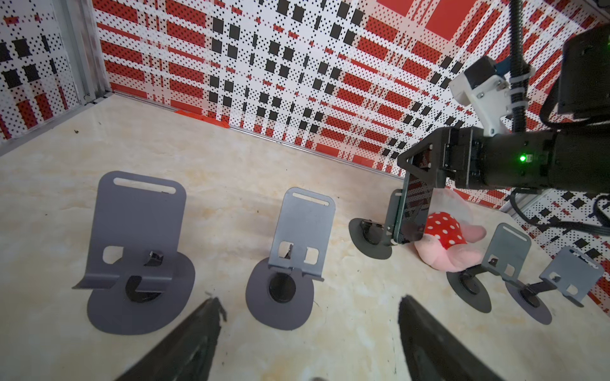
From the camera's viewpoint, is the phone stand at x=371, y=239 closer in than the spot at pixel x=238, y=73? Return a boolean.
True
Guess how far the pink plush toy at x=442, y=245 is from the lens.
About 362 millimeters
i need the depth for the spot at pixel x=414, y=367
About 82 millimeters
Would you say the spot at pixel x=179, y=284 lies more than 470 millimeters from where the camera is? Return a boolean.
False
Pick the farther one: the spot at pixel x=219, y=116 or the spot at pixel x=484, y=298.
The spot at pixel x=219, y=116
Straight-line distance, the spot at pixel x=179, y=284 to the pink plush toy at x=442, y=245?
About 387 millimeters
